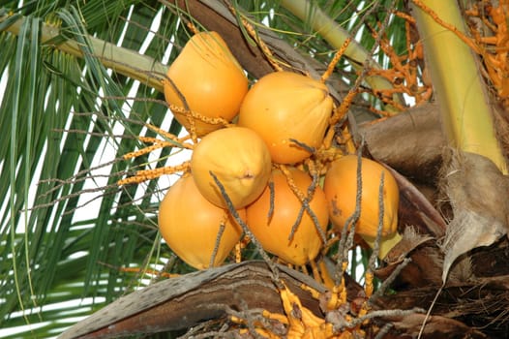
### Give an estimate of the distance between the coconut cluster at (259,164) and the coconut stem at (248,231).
0.18 m

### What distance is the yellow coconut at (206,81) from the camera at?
2.66 m

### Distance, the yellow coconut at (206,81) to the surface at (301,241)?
0.41 m

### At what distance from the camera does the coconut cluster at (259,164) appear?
2.48 m

